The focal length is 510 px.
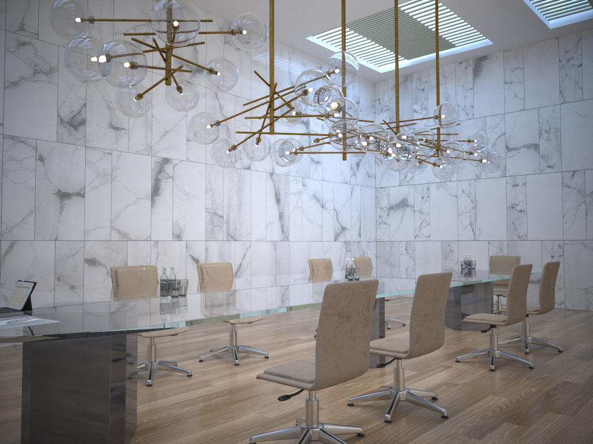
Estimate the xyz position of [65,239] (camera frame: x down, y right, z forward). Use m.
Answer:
(0.23, -2.96, 6.56)

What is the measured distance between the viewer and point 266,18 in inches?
341

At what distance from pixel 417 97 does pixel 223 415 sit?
935 cm

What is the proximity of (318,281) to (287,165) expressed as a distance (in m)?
1.19

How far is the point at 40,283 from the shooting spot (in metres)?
6.32

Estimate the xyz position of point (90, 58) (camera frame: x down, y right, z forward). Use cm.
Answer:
(-99, -124, 308)

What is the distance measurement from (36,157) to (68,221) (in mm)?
873

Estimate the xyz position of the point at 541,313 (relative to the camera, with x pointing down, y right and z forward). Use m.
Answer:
(1.00, 2.68, 5.62)

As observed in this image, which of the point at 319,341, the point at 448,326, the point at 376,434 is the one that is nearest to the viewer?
the point at 319,341

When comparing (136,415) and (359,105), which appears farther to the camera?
(359,105)

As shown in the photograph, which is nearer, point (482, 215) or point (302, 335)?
point (302, 335)

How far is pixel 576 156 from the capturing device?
9.22 meters

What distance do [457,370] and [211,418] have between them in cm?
247

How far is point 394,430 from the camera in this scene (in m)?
3.30

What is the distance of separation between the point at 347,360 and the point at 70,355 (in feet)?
5.06

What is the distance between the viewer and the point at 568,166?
9.30m

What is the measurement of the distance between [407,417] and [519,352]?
2691mm

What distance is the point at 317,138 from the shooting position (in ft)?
18.5

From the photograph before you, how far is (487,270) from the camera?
273 inches

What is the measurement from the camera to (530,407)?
376 centimetres

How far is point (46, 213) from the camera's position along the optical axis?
6396 mm

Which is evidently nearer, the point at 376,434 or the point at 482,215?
the point at 376,434

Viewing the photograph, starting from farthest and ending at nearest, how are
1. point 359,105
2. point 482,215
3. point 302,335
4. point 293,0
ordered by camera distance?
point 359,105 → point 482,215 → point 293,0 → point 302,335
